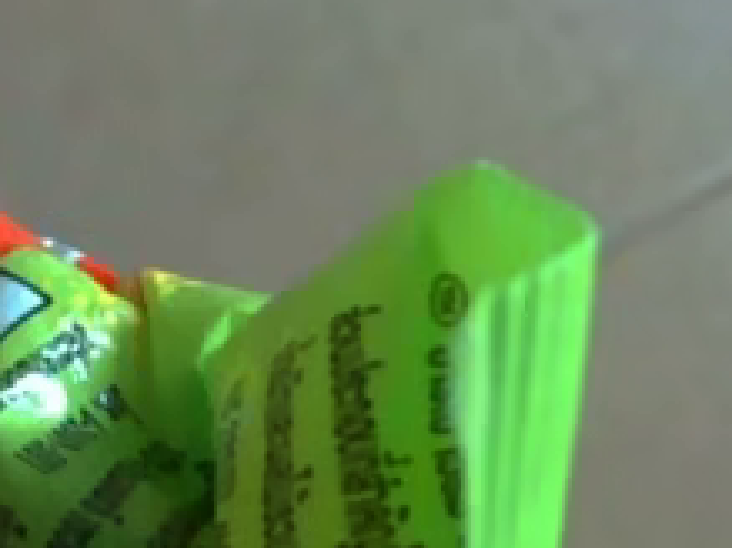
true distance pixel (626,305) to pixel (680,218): 2.2 cm
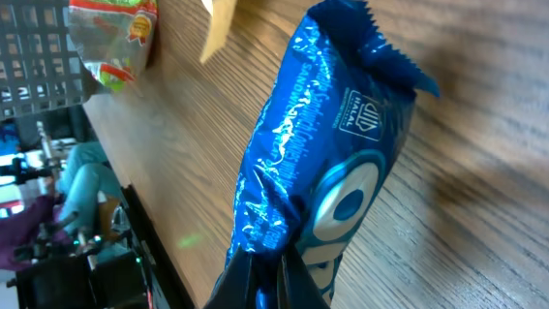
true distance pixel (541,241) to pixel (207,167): 24.3 cm
